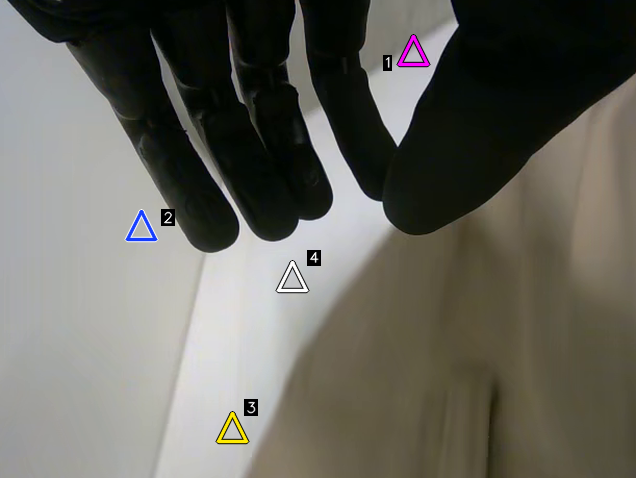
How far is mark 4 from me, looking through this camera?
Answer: 34.9 cm
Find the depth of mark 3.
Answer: 27.4 cm
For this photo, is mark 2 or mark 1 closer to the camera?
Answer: mark 2
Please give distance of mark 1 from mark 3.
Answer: 55.1 cm
